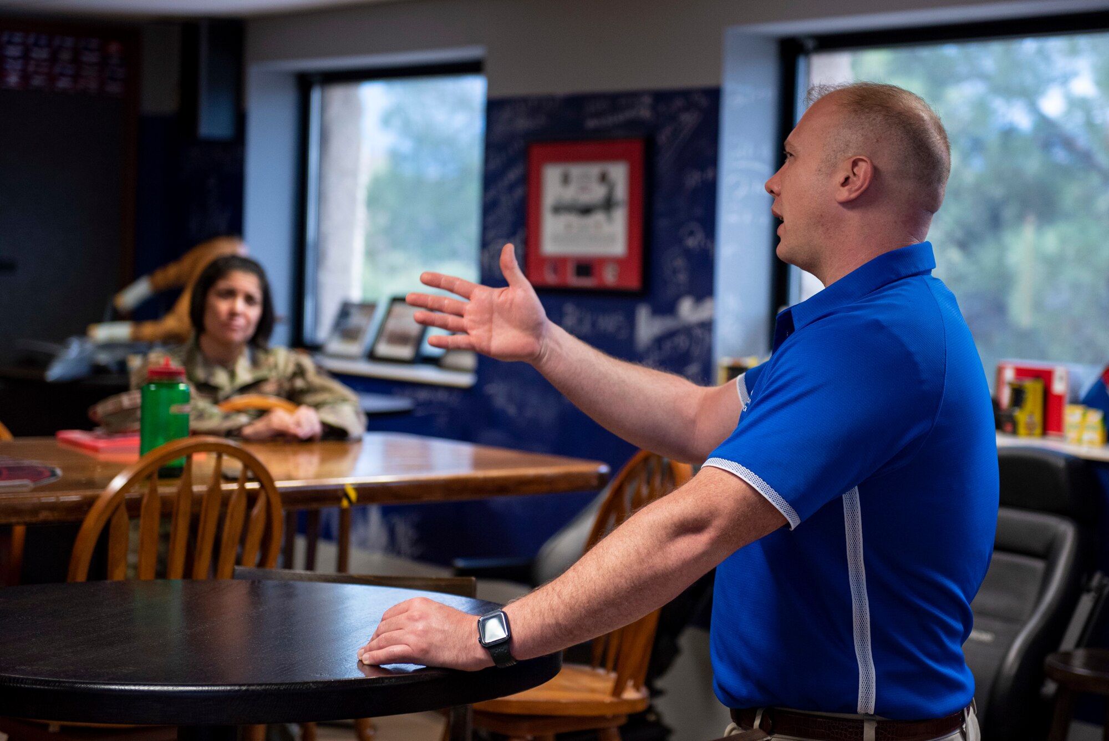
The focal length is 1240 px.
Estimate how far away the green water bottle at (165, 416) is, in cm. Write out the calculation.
Endpoints: (166, 355), (163, 477)
Real span ≈ 26.1 cm
Span in pixels = √((166 − 163)² + (477 − 355)²) = 122 px
Depth = focal length × real span ÷ span in pixels = 1240 × 26.1 ÷ 122 = 265.3 cm
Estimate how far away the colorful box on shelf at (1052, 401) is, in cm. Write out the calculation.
Endpoints: (1045, 362), (1045, 433)
Real span ≈ 22.3 cm
Span in pixels = 433 − 362 = 71 px
Depth = focal length × real span ÷ span in pixels = 1240 × 22.3 ÷ 71 = 389.5 cm
